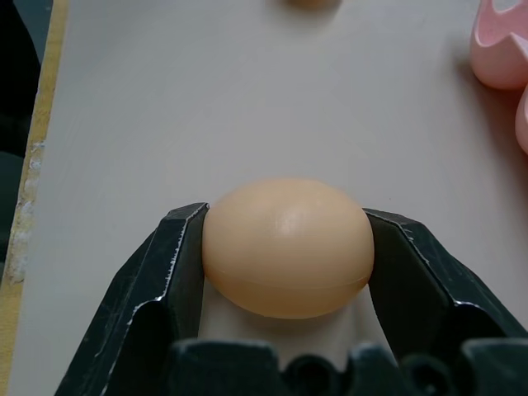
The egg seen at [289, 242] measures 4.5 cm across.
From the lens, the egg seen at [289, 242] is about 7.6 cm away.
